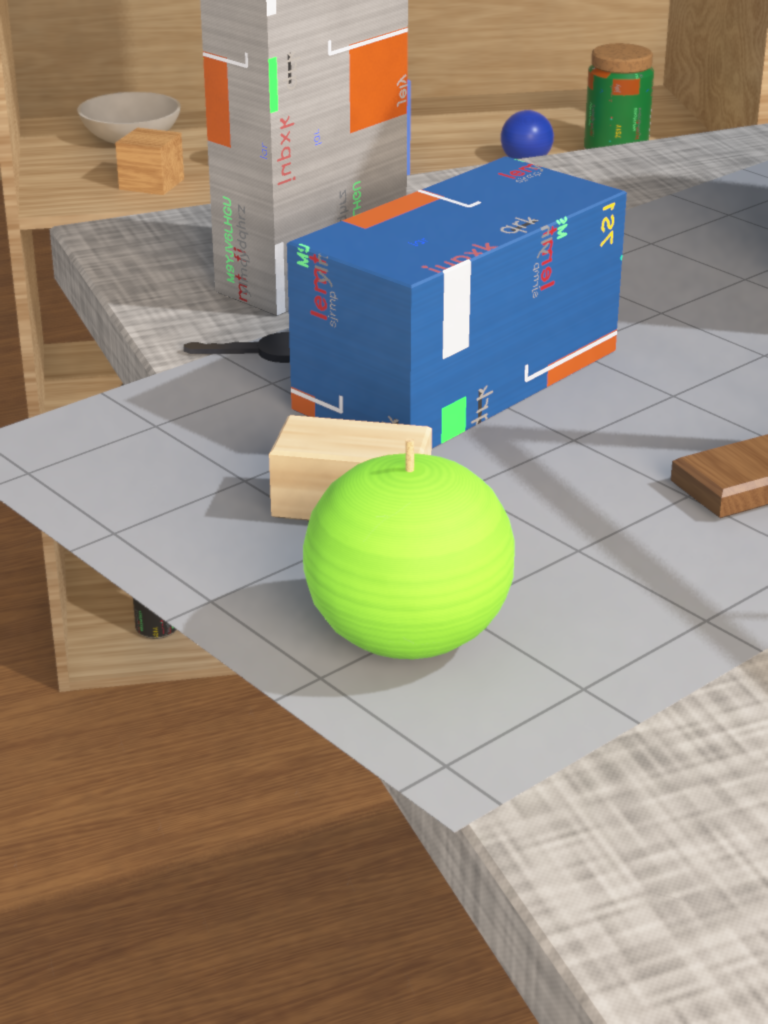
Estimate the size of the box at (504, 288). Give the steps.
True span ≈ 14.6 cm
Endpoints: (290, 372), (622, 242)
Apparent span = √((622 - 290)² + (372 - 242)²) = 357 px
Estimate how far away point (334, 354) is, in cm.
68.2
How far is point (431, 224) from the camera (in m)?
0.691
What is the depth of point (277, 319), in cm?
78.8
